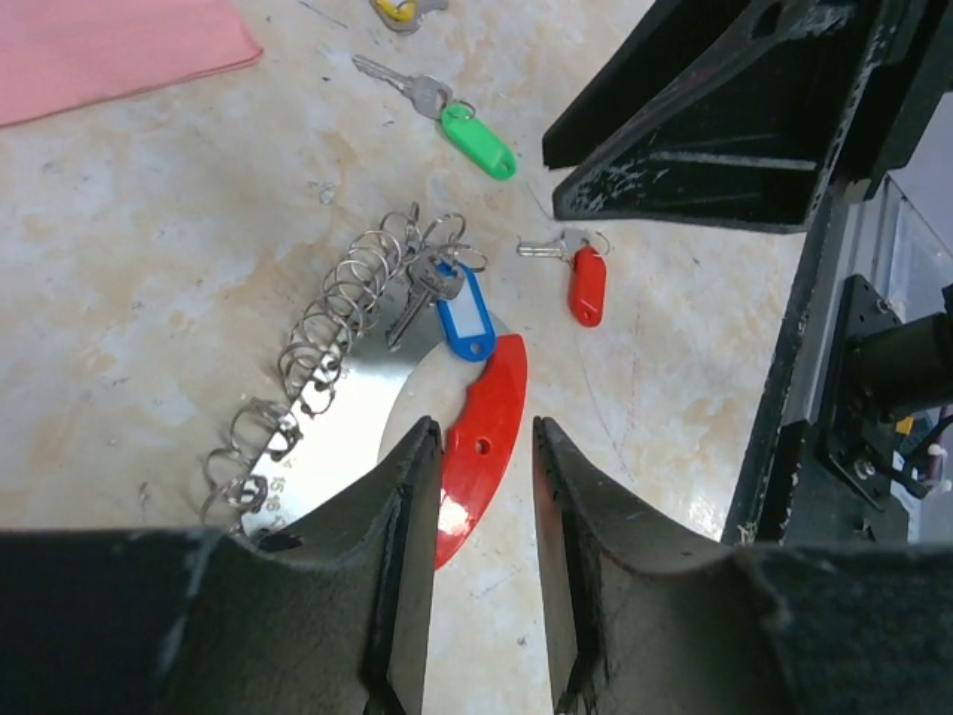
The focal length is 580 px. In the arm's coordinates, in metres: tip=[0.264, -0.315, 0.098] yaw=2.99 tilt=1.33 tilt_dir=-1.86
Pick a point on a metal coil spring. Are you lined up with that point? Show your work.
Metal coil spring: pixel (338, 316)
Spot straight below the gripper: (380, 492)
Error right in the image ≈ -0.024 m
Error up in the image ≈ 0.067 m
Image right, in the arm's axes = (cos(yaw), sin(yaw)) = (cos(2.99), sin(2.99)) = (-0.989, 0.151)
Image up, in the arm's axes = (-sin(yaw), cos(yaw)) = (-0.151, -0.989)
Move = error right × image right + error up × image up = -0.024 × (-0.989, 0.151) + 0.067 × (-0.151, -0.989) = (0.014, -0.070) m
Goal = tip + move = (0.264, -0.315) + (0.014, -0.070) = (0.278, -0.385) m
Length of the move = √(0.014² + (-0.070)²) = 0.071 m
Lined up (within 0.02 m)? 0.071 ≥ 0.02, so no
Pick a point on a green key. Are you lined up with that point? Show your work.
Green key: pixel (465, 130)
Spot straight below the gripper: (380, 492)
Error right in the image ≈ 0.027 m
Error up in the image ≈ 0.185 m
Image right, in the arm's axes = (cos(yaw), sin(yaw)) = (cos(2.99), sin(2.99)) = (-0.989, 0.151)
Image up, in the arm's axes = (-sin(yaw), cos(yaw)) = (-0.151, -0.989)
Move = error right × image right + error up × image up = 0.027 × (-0.989, 0.151) + 0.185 × (-0.151, -0.989) = (-0.055, -0.179) m
Goal = tip + move = (0.264, -0.315) + (-0.055, -0.179) = (0.209, -0.494) m
Length of the move = √((-0.055)² + (-0.179)²) = 0.187 m
Lined up (within 0.02 m)? 0.187 ≥ 0.02, so no
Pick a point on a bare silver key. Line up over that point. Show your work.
Bare silver key: pixel (425, 90)
Spot straight below the gripper: (380, 492)
Error right in the image ≈ 0.004 m
Error up in the image ≈ 0.204 m
Image right, in the arm's axes = (cos(yaw), sin(yaw)) = (cos(2.99), sin(2.99)) = (-0.989, 0.151)
Image up, in the arm's axes = (-sin(yaw), cos(yaw)) = (-0.151, -0.989)
Move = error right × image right + error up × image up = 0.004 × (-0.989, 0.151) + 0.204 × (-0.151, -0.989) = (-0.035, -0.201) m
Goal = tip + move = (0.264, -0.315) + (-0.035, -0.201) = (0.229, -0.516) m
Length of the move = √((-0.035)² + (-0.201)²) = 0.204 m
Already lined up (within 0.02 m)? 0.204 ≥ 0.02, so no
